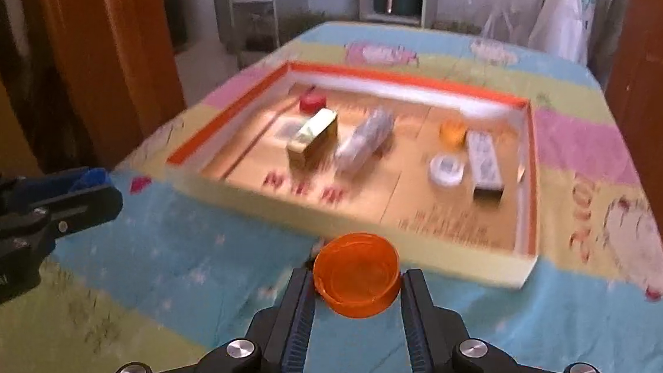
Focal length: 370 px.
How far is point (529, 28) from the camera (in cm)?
164.0
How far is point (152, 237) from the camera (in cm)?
25.8
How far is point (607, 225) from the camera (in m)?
0.27
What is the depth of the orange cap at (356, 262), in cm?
13.3
